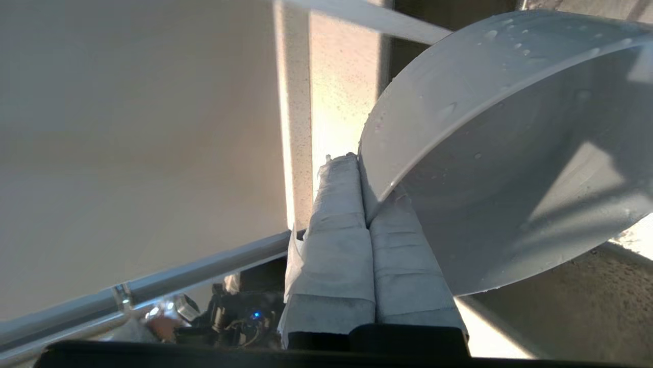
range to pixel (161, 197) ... 19.0 inches.
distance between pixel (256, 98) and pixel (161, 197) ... 8.0 inches.
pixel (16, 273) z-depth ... 16.2 inches.
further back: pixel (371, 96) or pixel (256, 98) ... Pixel (256, 98).
